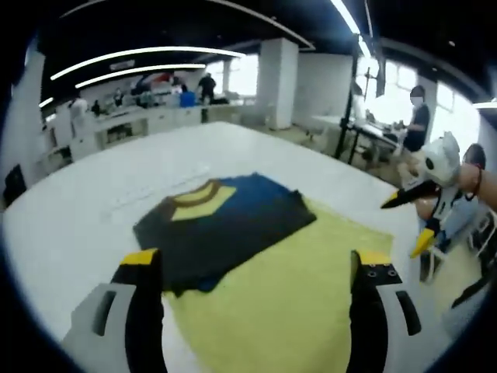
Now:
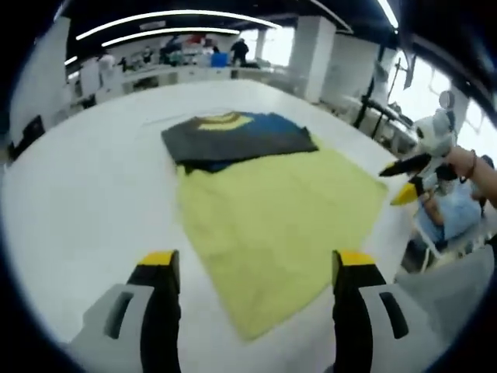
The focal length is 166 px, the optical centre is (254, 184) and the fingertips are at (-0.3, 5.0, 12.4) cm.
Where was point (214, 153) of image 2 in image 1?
[202, 264]
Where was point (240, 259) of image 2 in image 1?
out of view
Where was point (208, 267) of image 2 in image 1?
out of view
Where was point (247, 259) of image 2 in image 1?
out of view
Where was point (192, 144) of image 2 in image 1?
[174, 249]
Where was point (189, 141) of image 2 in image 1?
[168, 244]
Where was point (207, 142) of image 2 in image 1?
[190, 244]
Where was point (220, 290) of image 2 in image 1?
out of view
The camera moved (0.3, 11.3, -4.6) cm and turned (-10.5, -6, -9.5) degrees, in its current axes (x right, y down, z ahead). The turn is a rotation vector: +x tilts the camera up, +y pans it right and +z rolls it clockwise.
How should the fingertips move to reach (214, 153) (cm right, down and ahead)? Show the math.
In image 1: (202, 264)
Lens distortion: too large to triangulate
Depth ≈ 27.6 cm
Right of the camera ≈ -6.9 cm
Down from the camera ≈ -5.2 cm
From the fingertips = (right, down, depth) - fingertips = (-6.9, -5.2, 27.6) - (-0.3, 5.0, 12.4) = (-6.6, -10.2, 15.2) cm
Is that point where the fingertips would close? no
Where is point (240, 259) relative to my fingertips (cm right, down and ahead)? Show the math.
In image 1: out of view, so can't triangulate
Depth ≈ 15.9 cm
Right of the camera ≈ -1.5 cm
Down from the camera ≈ 7.8 cm
From the fingertips = (right, down, depth) - fingertips = (-1.5, 7.8, 15.9) - (-0.3, 5.0, 12.4) = (-1.2, 2.8, 3.5) cm
Is that point where the fingertips would close? no
